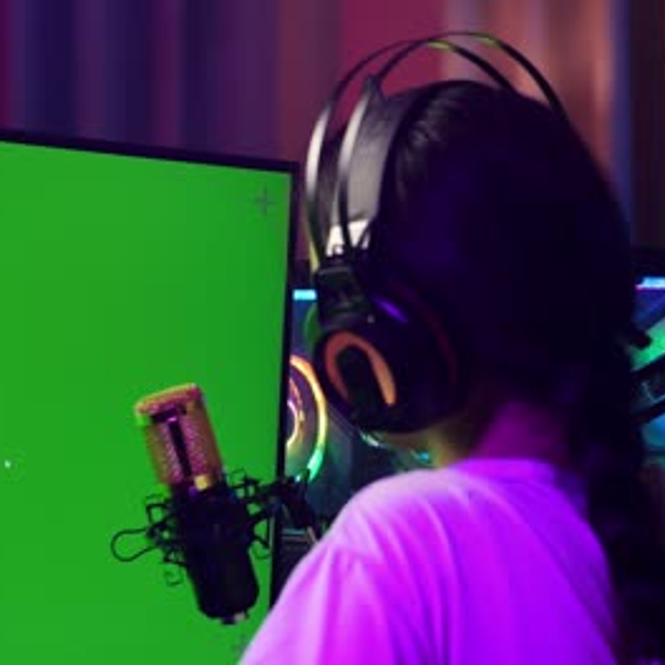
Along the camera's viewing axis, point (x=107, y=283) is 155.9 cm out.
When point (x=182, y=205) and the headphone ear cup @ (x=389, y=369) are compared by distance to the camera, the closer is the headphone ear cup @ (x=389, y=369).
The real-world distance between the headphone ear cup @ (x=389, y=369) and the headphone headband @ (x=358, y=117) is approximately 15.5 cm.
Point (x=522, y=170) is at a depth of 115.0 cm.
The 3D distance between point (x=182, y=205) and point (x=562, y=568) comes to 62.4 cm.
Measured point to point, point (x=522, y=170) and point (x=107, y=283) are 51.3 cm apart.
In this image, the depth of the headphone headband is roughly 117.7 cm.
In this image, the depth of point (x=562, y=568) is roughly 109.6 cm.
